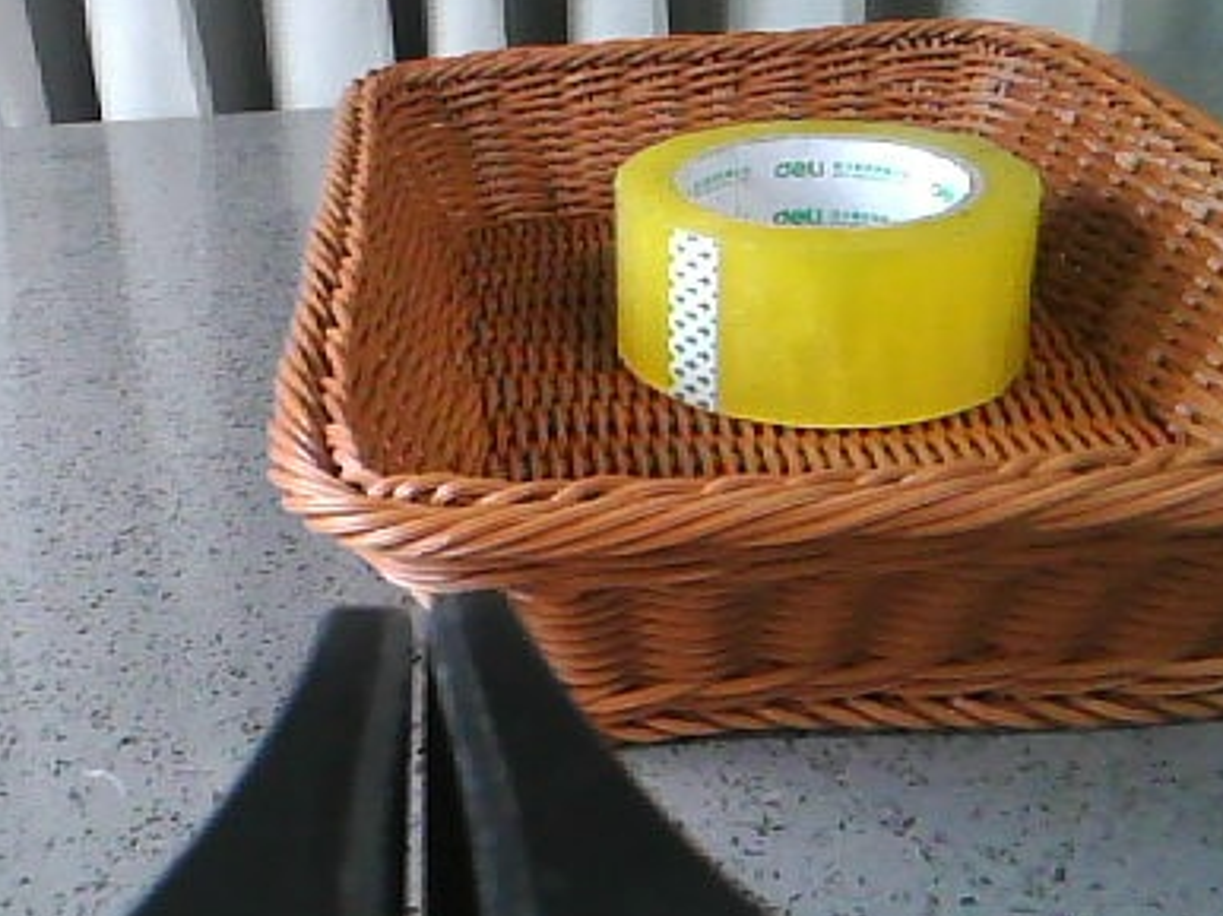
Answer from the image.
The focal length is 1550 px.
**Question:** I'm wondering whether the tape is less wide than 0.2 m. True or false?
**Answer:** true

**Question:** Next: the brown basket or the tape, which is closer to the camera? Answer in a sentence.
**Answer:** The brown basket is closer to the camera.

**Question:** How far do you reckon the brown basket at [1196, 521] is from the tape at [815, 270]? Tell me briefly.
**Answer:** Around 0.132 m, point to point.

